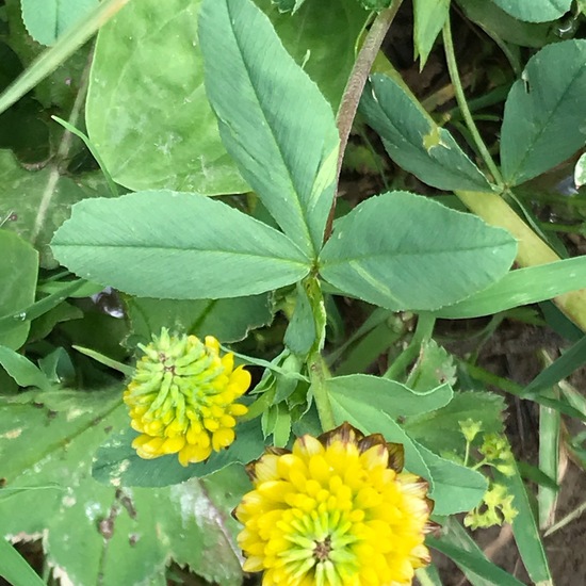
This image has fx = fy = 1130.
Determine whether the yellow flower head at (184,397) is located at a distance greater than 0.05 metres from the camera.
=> yes
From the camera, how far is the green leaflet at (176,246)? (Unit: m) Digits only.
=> 0.098
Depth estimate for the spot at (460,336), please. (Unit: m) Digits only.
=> 0.145
